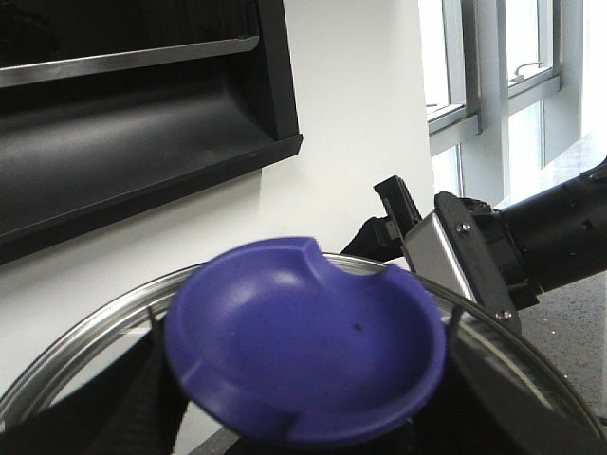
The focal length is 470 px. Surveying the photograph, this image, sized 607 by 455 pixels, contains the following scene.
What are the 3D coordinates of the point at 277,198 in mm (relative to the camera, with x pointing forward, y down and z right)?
(603, -13, -34)

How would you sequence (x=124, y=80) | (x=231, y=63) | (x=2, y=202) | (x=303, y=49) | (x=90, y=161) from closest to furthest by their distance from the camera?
(x=2, y=202) < (x=90, y=161) < (x=124, y=80) < (x=231, y=63) < (x=303, y=49)

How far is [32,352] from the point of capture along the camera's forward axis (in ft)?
1.35

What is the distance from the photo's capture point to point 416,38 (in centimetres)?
77.2

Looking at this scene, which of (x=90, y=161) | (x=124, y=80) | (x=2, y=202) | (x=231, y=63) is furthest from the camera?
(x=231, y=63)

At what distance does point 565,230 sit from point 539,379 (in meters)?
0.13

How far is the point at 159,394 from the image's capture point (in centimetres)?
8.1

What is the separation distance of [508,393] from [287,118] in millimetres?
448

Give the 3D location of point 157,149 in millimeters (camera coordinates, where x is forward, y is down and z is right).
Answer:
(427, -54, -133)

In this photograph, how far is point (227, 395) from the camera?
0.08 metres

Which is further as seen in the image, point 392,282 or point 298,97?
point 298,97

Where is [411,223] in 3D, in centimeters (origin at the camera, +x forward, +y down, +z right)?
(31.5, 1.0, 7.2)

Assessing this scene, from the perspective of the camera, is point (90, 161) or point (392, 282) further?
point (90, 161)

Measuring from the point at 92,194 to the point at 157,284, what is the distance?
0.23m

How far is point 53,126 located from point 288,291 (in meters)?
0.34

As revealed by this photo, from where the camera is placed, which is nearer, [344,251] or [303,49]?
[344,251]

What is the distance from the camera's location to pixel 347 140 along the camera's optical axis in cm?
68.5

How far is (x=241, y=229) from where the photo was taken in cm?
56.7

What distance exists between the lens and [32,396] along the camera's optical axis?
0.469ft

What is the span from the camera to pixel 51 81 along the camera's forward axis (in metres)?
0.37

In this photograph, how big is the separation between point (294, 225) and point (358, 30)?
0.29 m

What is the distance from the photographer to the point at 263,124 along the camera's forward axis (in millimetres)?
500

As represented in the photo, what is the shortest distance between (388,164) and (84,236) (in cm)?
48.7
